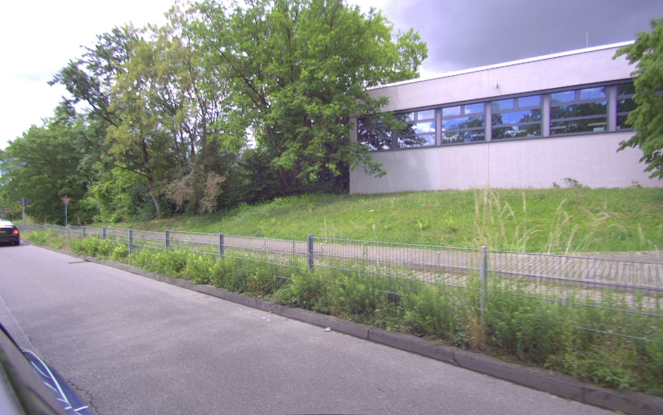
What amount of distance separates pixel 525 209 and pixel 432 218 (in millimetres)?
3229

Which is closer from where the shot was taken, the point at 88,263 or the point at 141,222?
the point at 88,263

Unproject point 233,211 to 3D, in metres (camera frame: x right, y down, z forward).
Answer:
(-6.35, 0.33, 23.62)

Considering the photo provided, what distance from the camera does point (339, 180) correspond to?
3629 centimetres

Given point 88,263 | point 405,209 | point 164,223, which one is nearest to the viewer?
point 88,263

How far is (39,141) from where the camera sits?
40817 millimetres

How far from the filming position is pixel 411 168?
2374cm

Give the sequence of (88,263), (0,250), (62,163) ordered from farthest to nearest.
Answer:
(62,163) > (0,250) > (88,263)

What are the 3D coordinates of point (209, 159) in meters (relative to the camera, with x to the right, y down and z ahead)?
(-8.05, -3.13, 23.71)

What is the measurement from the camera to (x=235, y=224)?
20013 millimetres

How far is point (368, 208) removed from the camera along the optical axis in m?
16.6

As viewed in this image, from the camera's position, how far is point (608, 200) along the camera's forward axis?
466 inches

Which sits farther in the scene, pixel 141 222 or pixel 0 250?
pixel 141 222

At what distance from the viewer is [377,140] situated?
989 inches

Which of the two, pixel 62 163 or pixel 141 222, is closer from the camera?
pixel 141 222

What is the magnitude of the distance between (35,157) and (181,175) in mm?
23474

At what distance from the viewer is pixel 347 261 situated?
934 cm

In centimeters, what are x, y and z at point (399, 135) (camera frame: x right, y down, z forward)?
(511, -482, 2428)

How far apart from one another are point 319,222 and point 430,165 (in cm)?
1023

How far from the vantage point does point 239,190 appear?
25519 mm

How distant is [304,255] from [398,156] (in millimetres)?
15567

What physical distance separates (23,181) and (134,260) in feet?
112

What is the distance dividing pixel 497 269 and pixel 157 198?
26.4 meters
